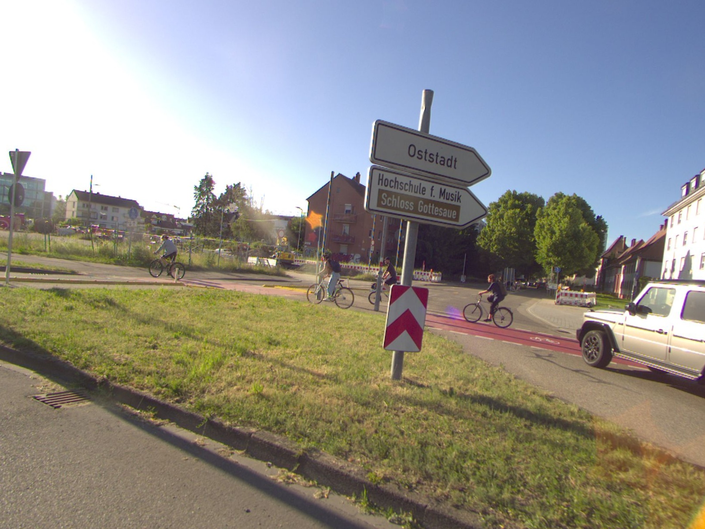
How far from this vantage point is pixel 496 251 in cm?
7330

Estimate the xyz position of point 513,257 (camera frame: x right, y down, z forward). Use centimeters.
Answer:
(2698, -109, 7213)

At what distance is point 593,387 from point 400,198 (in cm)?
489

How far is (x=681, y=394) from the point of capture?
7356mm

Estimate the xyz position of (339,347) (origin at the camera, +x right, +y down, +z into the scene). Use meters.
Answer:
(-0.20, 1.30, 7.09)

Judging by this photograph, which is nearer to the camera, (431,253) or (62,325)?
(62,325)

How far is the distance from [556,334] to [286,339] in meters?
11.3

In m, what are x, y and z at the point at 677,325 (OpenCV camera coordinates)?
(5.56, 1.01, 7.25)

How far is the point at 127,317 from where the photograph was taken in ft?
24.4

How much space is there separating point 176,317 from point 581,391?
277 inches

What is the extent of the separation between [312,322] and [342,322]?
2.52 feet

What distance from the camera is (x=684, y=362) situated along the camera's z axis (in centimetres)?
702

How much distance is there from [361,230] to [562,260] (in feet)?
84.7

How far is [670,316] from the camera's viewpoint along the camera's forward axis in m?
7.42

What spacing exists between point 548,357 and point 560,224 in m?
45.2

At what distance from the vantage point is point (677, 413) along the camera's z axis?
5997 mm

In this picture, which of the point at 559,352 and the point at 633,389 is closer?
the point at 633,389

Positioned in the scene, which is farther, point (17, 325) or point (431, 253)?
point (431, 253)

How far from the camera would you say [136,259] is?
2280cm

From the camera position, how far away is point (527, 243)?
73005 millimetres

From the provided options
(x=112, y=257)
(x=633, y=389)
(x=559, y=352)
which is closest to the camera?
(x=633, y=389)

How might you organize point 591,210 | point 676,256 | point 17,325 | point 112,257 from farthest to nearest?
point 591,210 → point 676,256 → point 112,257 → point 17,325

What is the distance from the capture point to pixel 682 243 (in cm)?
4701
